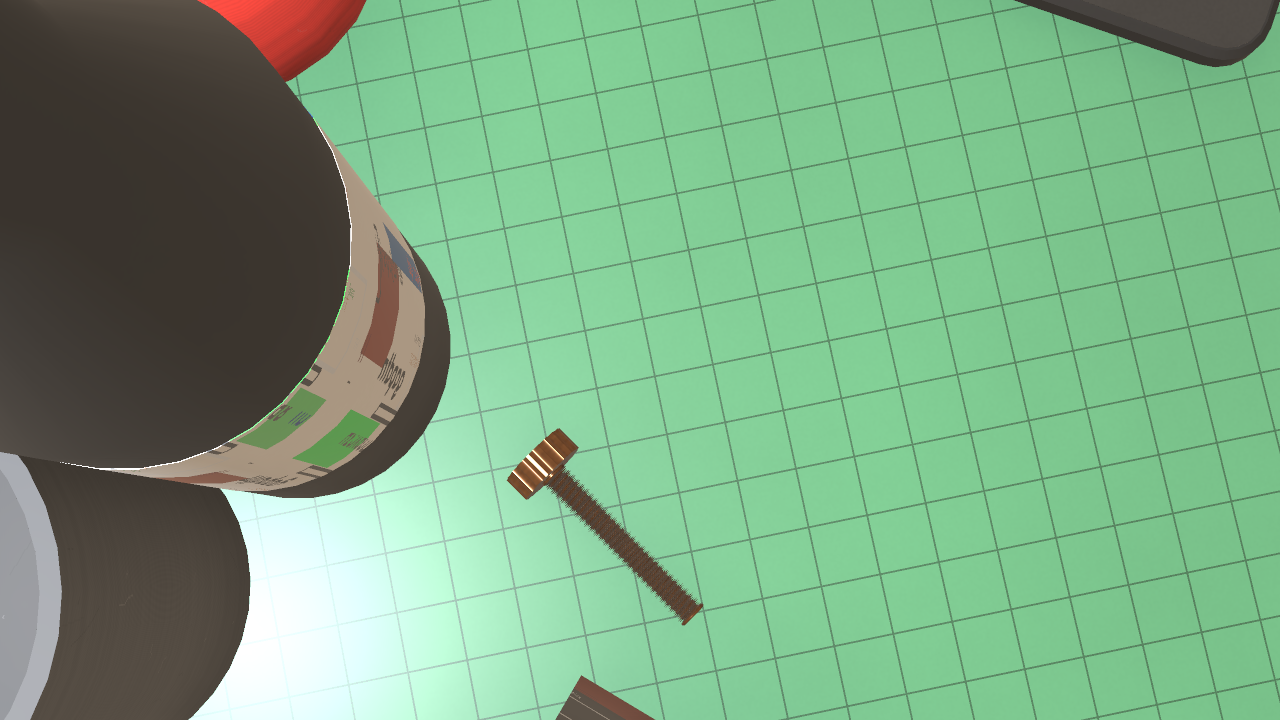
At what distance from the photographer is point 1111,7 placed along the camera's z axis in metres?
0.341

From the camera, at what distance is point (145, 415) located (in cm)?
19.7

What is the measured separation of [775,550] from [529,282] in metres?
0.073

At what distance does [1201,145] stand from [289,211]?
215 millimetres

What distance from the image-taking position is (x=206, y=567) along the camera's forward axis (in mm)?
305

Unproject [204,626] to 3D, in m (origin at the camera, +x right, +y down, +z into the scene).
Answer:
(-0.078, 0.048, 0.305)

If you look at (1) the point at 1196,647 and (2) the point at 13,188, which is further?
(1) the point at 1196,647

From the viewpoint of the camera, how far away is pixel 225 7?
0.296 m

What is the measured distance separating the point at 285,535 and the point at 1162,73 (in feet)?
0.656

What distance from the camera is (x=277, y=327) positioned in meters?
0.203

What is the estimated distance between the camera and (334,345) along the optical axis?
0.760 feet

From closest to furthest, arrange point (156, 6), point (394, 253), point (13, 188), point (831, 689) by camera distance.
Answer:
point (13, 188), point (156, 6), point (394, 253), point (831, 689)

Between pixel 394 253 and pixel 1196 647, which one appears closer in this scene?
pixel 394 253

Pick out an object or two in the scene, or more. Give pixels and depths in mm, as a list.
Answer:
- bolt [551,473]: 329 mm

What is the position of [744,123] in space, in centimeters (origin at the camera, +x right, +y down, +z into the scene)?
(2.1, -4.8, 34.8)

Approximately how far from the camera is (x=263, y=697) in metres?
0.335

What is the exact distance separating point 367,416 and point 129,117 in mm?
114

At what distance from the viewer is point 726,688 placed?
1.098 ft
